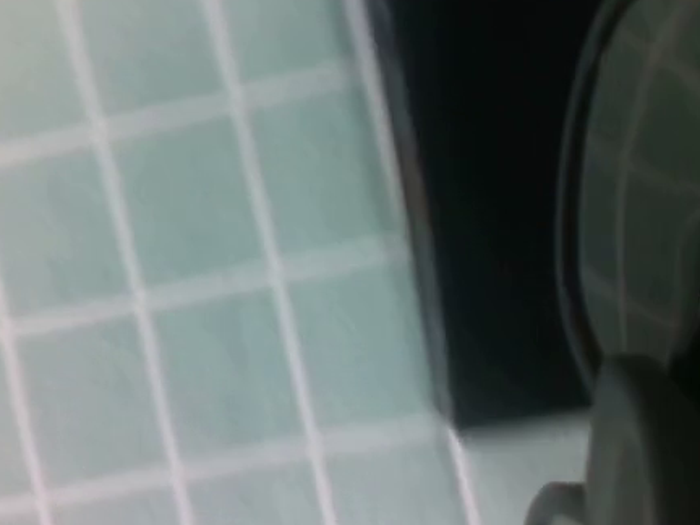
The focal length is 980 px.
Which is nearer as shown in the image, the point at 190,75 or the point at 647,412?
the point at 647,412

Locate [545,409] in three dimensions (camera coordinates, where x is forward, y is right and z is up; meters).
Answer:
(0.263, 0.052, -0.039)

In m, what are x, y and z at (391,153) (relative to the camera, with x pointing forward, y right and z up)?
(0.289, 0.012, 0.032)

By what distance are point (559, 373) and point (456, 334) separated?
2.8 cm

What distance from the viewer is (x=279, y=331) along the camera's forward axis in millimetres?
290

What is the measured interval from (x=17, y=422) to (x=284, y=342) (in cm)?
8.3

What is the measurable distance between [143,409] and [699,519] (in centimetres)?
23.5

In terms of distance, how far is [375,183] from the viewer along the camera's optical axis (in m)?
0.290

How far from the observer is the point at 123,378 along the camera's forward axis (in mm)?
291

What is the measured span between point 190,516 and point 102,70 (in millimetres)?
136

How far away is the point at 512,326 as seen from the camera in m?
0.261

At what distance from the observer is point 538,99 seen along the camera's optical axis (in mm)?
252

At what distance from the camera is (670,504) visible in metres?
0.080

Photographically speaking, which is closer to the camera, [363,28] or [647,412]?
[647,412]

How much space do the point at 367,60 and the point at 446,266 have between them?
0.071 meters

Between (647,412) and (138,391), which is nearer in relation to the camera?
(647,412)

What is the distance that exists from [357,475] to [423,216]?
81mm

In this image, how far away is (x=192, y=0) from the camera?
29.4cm

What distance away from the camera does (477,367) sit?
0.264m

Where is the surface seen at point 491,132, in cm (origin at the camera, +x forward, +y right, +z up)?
(25.5, 3.6, 3.4)

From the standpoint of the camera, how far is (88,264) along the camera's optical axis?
29.2 cm
